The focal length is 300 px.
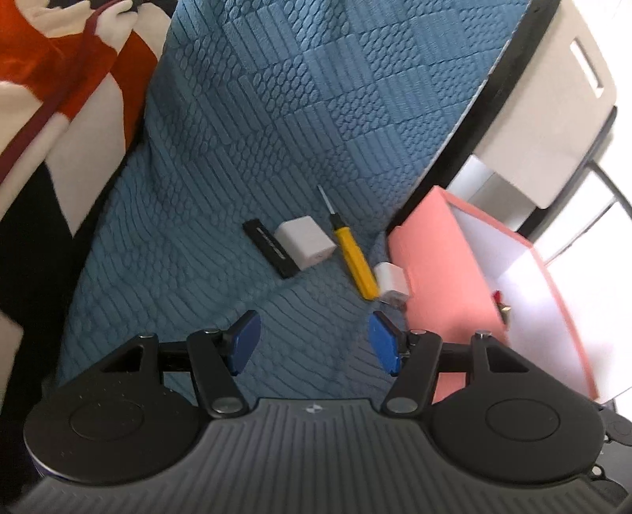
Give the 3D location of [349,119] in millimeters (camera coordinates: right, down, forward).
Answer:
(37, -150, 333)

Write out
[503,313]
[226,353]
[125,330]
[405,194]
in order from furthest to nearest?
[405,194] > [503,313] > [125,330] > [226,353]

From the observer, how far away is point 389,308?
0.367m

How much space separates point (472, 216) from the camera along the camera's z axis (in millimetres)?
438

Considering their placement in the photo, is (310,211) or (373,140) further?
(310,211)

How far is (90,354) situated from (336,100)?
0.355 metres

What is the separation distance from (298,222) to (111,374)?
31.0 centimetres

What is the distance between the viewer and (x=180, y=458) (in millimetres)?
40

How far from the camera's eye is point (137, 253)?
0.258 meters

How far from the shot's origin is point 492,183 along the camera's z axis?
0.765m

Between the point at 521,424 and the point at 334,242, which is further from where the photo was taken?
the point at 334,242

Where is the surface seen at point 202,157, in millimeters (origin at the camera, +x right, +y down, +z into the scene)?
(-134, -101, 316)

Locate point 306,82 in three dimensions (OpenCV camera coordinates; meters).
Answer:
(-0.013, -0.180, 0.295)

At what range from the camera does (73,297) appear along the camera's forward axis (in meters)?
0.188

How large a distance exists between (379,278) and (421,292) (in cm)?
5.8

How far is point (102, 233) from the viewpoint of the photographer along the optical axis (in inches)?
8.93

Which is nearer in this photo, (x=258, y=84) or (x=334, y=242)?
(x=258, y=84)

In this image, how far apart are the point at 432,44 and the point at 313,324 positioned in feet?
1.135

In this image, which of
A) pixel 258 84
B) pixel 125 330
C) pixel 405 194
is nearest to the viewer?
pixel 125 330

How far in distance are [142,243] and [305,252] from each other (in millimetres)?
181

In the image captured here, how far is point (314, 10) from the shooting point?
235 millimetres

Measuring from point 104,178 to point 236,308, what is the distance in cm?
18.8

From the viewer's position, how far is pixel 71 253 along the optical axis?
190 mm
